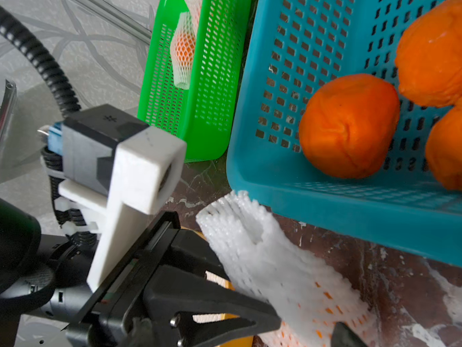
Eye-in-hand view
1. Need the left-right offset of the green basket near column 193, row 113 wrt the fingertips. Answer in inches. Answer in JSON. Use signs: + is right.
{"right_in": -2.4}
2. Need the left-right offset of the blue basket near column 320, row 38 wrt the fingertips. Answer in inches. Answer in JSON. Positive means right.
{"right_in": 2.9}
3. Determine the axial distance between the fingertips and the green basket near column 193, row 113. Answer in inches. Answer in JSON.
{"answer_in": 9.9}
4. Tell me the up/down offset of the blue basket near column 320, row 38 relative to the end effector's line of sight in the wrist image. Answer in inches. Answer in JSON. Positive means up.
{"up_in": 4.7}
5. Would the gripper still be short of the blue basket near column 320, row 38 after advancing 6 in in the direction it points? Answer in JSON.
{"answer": true}
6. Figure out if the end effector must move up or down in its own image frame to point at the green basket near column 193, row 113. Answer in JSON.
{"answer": "up"}
